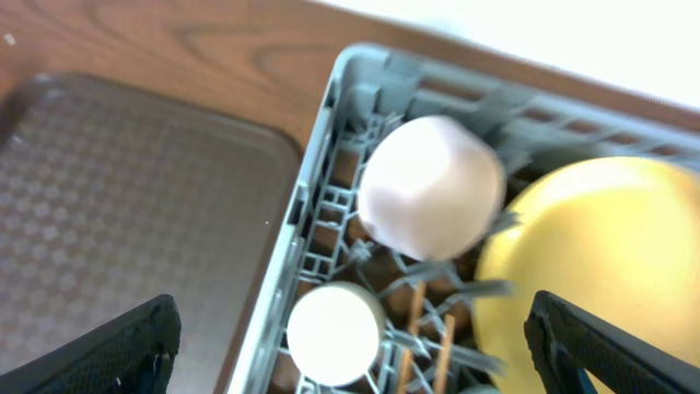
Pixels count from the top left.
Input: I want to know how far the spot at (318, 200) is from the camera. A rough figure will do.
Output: 13 in
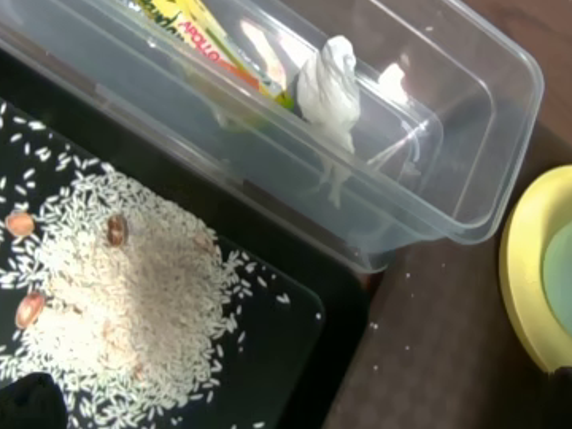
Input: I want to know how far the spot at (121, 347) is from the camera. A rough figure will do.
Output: 11 in
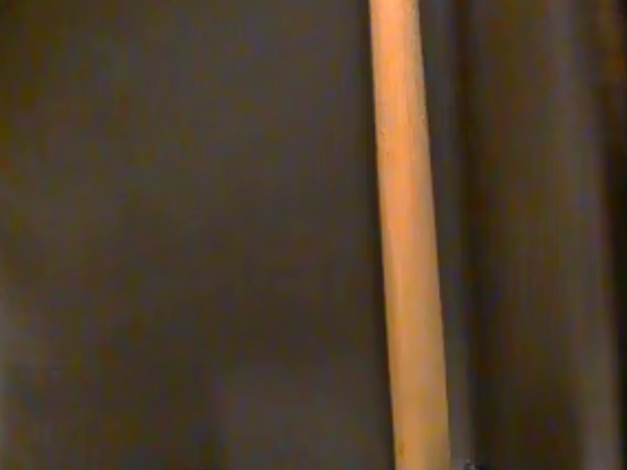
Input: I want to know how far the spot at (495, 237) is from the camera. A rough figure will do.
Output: 4 in
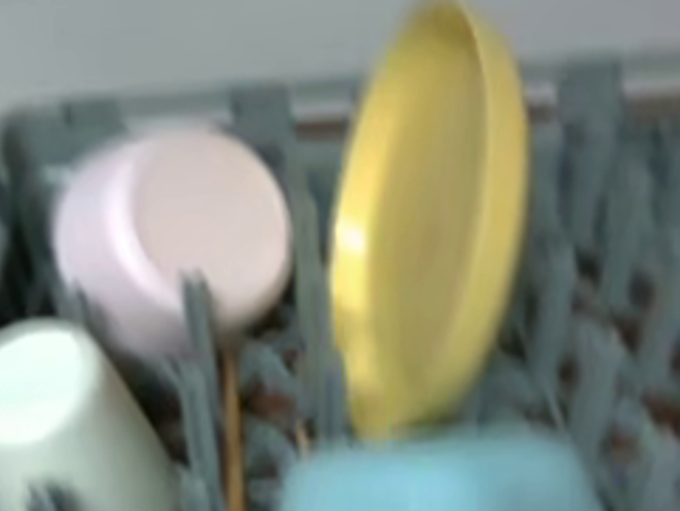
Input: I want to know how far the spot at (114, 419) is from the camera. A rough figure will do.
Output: 13 in
